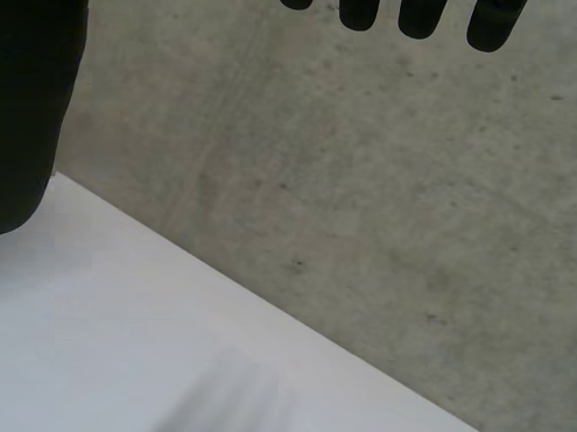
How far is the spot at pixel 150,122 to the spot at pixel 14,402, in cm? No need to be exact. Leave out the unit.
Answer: 49
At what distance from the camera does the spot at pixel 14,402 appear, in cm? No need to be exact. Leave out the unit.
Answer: 32
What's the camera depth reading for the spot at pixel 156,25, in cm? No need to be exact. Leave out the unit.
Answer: 70
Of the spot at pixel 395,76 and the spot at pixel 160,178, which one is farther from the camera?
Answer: spot at pixel 160,178
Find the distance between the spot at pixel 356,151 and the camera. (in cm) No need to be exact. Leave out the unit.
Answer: 66
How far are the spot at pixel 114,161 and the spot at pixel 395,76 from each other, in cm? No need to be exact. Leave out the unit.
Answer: 46
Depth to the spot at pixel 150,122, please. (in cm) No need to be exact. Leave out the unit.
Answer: 72
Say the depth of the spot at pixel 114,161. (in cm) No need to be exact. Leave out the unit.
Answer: 74
